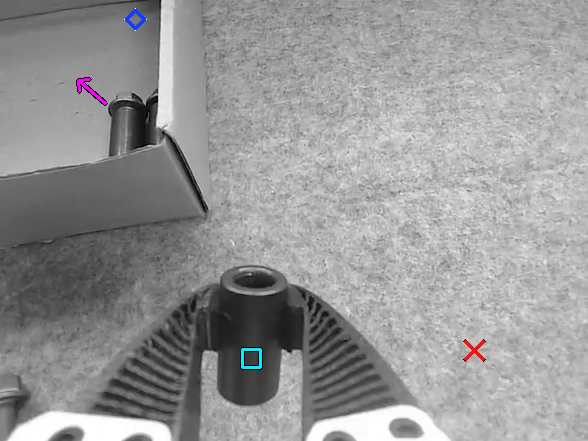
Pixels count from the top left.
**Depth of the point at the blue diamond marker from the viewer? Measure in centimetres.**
Close to 28.6 centimetres.

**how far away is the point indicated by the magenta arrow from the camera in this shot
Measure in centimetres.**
26.2 centimetres or so.

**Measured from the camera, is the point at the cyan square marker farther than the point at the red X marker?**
no

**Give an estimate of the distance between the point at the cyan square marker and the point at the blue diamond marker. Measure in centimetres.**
Around 26.5 centimetres.

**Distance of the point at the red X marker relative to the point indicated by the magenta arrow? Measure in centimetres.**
Close to 27.0 centimetres.

